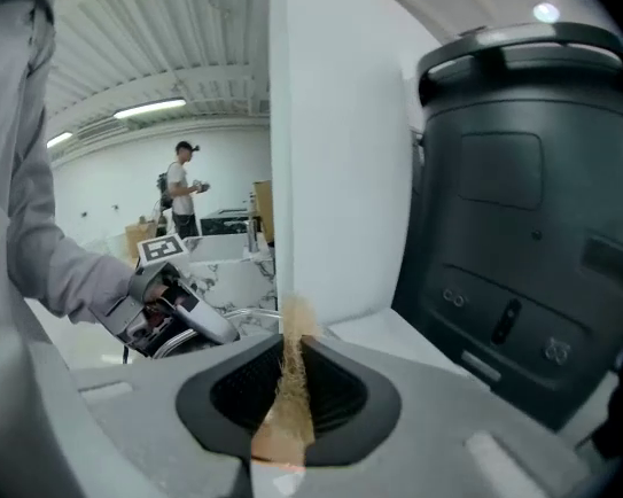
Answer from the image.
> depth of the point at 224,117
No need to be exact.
265 centimetres
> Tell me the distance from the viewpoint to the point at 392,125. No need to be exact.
27 centimetres
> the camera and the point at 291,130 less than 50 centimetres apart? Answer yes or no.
yes
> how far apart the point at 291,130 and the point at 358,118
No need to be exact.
12 centimetres
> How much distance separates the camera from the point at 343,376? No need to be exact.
7 centimetres
